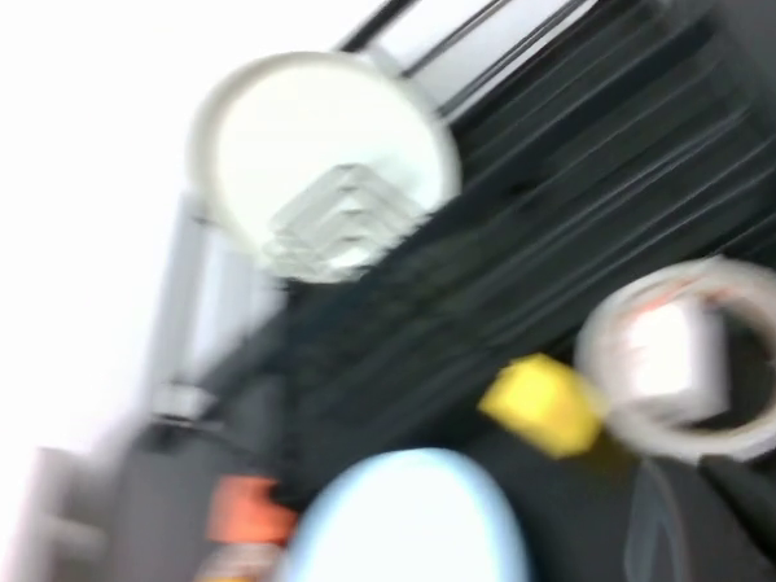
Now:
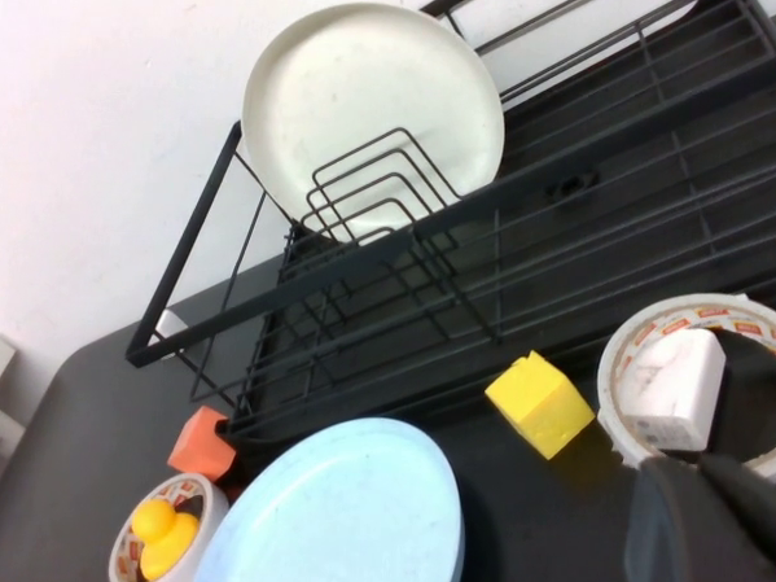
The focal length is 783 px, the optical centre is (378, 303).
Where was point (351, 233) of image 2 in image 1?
[333, 274]
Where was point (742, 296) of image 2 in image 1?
[715, 258]
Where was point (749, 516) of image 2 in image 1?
on the gripper
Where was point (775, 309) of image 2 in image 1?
[753, 262]
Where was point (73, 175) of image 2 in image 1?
[60, 275]
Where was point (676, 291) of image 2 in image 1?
[649, 266]
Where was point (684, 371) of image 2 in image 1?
[671, 346]
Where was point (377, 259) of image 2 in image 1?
[352, 302]
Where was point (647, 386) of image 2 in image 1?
[638, 369]
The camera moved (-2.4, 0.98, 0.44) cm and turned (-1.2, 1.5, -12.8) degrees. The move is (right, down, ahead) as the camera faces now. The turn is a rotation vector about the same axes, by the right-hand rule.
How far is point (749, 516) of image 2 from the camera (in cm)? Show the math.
Match in image 1: it moves with the camera, so can't triangulate
Estimated depth ≈ 9.7 cm
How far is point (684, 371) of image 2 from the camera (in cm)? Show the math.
Match in image 1: (671, 346)
Lens distortion: small
With the camera's turn undone = (671, 346) rotated by (1.2, -1.5, 12.8) degrees = (633, 390)
Parallax in x = 633 − 684 = -51 px
Pixels from centre = 633 − 378 = 255 px
Depth = (focal length × move right − pixels from centre × move ahead) ÷ parallax = (783 × (-2.4) − 255 × 0.44) ÷ (-51) = (-1879.2 − 112.2) ÷ (-51) = -1991.4 ÷ (-51) = 39.0 cm
